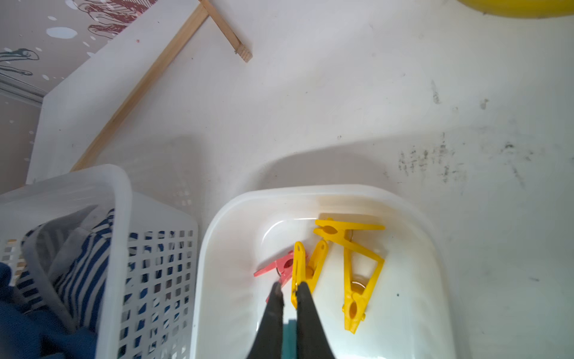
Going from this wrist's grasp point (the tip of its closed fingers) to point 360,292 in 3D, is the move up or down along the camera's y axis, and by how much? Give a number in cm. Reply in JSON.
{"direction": "down", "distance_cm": 3.1}

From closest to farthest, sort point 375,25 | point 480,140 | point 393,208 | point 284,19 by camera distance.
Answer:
1. point 393,208
2. point 480,140
3. point 375,25
4. point 284,19

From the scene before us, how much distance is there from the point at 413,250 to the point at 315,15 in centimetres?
25.1

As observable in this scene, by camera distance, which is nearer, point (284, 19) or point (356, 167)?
point (356, 167)

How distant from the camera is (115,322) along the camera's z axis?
127 mm

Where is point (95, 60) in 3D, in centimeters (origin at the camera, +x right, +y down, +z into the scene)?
(-46.2, -26.2, 48.2)

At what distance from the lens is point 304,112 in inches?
8.57

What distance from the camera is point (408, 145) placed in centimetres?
17.0

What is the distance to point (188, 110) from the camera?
0.980 feet

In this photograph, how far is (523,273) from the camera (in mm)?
127

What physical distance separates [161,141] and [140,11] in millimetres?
362

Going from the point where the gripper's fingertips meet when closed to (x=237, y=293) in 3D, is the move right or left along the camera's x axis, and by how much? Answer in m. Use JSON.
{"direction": "left", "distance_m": 0.046}

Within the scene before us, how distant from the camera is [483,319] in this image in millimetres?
131

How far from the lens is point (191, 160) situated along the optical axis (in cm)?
27.6

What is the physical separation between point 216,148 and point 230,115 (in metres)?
0.04

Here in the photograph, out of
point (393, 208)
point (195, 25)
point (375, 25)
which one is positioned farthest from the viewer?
point (195, 25)

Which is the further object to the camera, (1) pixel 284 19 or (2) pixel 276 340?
(1) pixel 284 19

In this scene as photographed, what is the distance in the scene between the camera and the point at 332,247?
0.17 m

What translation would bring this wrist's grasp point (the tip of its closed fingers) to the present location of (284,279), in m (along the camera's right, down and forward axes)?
(-0.003, 0.034, 0.084)

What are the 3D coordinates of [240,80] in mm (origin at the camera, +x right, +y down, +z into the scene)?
(-63, -119, 266)

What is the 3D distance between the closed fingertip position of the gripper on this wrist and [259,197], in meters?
0.07

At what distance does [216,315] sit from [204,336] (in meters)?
0.01

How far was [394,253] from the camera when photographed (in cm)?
15.5

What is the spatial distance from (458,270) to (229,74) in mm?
311

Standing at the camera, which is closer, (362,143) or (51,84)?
(362,143)

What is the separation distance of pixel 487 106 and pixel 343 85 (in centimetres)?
11.5

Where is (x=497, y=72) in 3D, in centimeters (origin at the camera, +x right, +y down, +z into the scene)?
(16.1, -7.5, 15.4)
